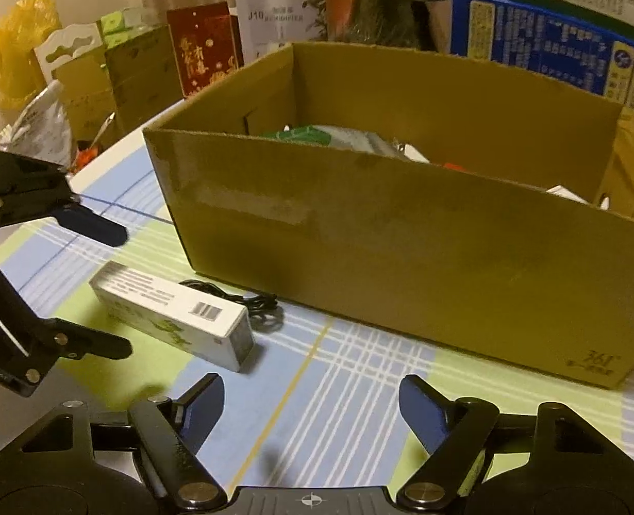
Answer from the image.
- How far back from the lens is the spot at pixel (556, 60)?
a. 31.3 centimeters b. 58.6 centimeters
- a
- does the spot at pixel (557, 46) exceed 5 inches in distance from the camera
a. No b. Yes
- b
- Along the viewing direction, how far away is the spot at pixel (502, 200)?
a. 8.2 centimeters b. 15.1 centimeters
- b
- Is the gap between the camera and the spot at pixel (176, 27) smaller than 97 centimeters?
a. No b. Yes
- b
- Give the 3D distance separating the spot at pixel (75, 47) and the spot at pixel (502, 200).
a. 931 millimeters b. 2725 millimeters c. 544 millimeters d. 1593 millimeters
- d
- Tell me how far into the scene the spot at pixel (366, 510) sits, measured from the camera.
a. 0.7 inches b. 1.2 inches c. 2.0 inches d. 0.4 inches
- c
